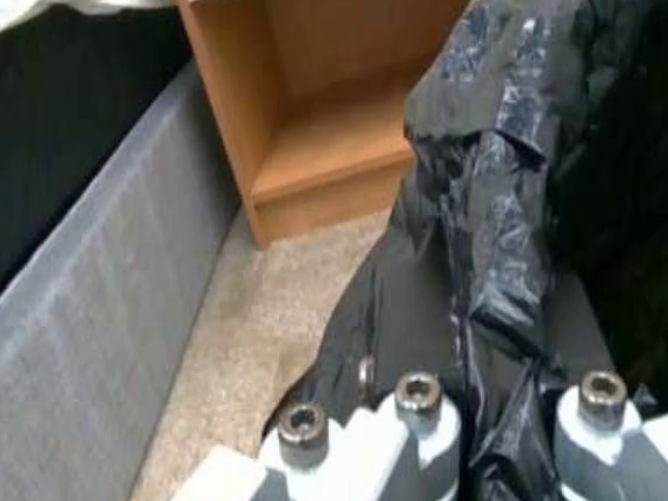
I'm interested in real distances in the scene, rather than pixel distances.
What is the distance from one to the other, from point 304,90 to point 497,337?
1.049 m

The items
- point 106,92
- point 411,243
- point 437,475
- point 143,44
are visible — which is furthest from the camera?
point 143,44

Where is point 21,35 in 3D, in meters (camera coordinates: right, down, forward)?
(-0.302, -0.158, 0.614)

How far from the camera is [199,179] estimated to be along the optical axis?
2.848 feet

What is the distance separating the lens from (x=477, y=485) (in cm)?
8.9

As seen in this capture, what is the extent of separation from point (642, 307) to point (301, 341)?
1.762 ft

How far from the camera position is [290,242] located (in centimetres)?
87.0

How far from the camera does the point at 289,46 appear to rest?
3.556 feet

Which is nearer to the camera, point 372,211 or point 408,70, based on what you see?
point 372,211

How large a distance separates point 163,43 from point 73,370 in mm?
463

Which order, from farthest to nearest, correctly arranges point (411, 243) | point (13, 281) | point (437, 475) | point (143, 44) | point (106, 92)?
1. point (143, 44)
2. point (106, 92)
3. point (13, 281)
4. point (411, 243)
5. point (437, 475)

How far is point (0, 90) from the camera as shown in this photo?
1.899ft

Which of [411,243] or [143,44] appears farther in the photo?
[143,44]

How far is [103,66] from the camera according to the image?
74.5 centimetres

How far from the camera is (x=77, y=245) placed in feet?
1.966

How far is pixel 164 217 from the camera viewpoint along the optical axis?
757mm

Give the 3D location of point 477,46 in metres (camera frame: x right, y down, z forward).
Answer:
(0.031, -0.033, 0.119)

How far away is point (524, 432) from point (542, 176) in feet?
0.115

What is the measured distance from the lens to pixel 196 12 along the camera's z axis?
764mm

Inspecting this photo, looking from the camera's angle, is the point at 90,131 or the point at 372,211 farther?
the point at 372,211

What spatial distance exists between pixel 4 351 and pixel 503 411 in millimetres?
498

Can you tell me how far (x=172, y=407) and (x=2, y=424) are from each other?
219 millimetres

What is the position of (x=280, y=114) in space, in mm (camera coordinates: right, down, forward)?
(-88, -178, 1031)
